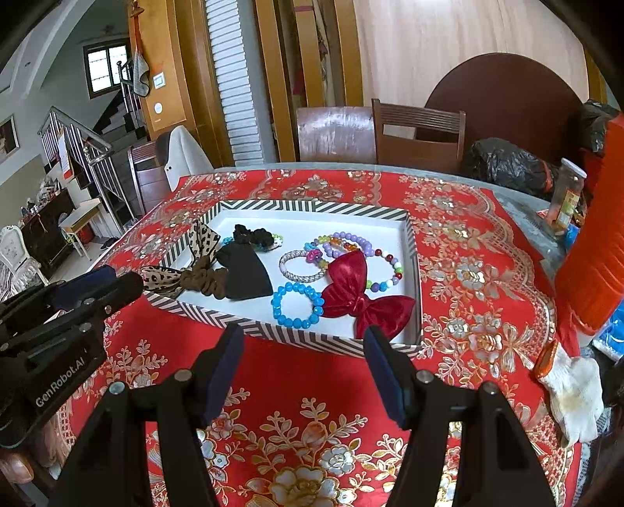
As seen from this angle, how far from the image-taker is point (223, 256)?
1.009 ft

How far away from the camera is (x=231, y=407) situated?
185 millimetres

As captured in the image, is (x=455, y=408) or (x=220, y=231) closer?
(x=455, y=408)

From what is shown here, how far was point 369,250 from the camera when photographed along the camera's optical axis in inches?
12.16

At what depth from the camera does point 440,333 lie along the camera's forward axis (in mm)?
216

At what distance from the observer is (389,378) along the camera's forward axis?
78 millimetres

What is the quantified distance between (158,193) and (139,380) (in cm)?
109.0

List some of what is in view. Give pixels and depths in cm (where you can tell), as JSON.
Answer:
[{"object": "purple bead bracelet", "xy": [351, 240]}, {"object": "orange container", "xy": [592, 242]}, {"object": "multicolour bead bracelet", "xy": [385, 265]}, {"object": "black scrunchie", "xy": [251, 236], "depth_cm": 32.1}, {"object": "brown scrunchie", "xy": [205, 279], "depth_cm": 28.2}, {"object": "leopard-print bow", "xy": [199, 245], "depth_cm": 31.4}]

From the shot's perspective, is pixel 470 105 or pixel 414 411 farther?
pixel 470 105

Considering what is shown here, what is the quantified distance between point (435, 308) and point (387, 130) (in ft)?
2.757

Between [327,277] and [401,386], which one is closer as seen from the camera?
[401,386]

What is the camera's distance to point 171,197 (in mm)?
592

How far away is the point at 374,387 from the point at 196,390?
0.169m

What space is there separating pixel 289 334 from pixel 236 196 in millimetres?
399

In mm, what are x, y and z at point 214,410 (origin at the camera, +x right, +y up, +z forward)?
(-30, -50, 69)

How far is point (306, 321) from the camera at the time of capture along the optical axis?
0.784 ft

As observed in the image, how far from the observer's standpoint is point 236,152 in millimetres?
1163

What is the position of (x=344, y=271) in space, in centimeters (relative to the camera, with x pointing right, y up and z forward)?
(4.6, -0.5, 25.3)
